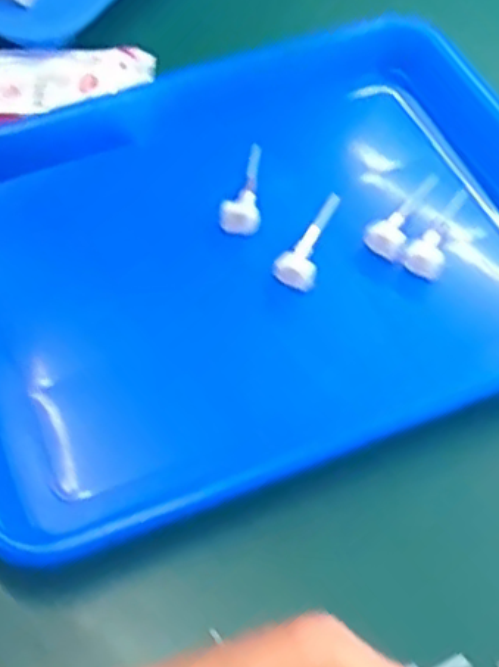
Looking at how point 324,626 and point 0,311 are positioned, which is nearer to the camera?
point 324,626

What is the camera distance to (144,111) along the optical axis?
19.62 inches

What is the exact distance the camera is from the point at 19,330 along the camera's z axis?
444mm

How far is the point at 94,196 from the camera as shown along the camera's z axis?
487 millimetres

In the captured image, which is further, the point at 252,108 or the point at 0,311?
the point at 252,108

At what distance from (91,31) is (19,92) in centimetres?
9.5

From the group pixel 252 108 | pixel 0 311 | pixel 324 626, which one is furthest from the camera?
pixel 252 108

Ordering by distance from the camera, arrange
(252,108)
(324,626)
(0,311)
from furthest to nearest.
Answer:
(252,108), (0,311), (324,626)

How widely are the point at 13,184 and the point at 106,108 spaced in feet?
0.222

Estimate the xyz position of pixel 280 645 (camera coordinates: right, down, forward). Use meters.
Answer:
(0.009, 0.093, 0.257)

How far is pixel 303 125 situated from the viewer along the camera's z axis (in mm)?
510

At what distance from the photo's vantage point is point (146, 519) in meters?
0.353

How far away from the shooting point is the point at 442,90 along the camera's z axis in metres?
0.517

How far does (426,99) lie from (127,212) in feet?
0.610

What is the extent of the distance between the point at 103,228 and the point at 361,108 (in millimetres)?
165

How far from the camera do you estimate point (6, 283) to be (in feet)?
1.503

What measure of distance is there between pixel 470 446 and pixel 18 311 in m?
0.236

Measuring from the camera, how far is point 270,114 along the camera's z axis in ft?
1.666

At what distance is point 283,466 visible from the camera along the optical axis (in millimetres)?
370

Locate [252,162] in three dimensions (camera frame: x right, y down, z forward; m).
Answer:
(0.001, -0.095, 0.494)

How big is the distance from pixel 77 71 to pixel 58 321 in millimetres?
167

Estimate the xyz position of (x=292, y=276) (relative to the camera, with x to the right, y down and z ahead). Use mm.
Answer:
(21, -29, 447)
